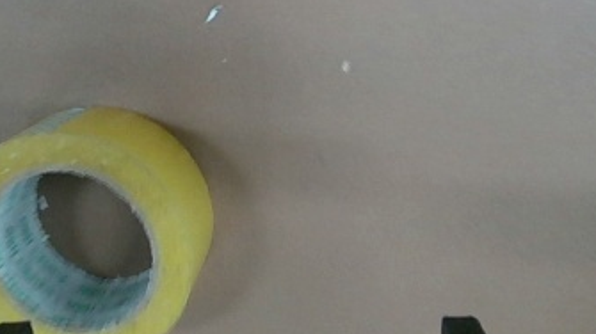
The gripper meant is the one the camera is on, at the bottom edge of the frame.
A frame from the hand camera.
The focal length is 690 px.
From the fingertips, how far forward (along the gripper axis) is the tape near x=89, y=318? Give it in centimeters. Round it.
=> 14 centimetres
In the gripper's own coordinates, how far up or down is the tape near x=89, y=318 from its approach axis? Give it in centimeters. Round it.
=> 6 centimetres down
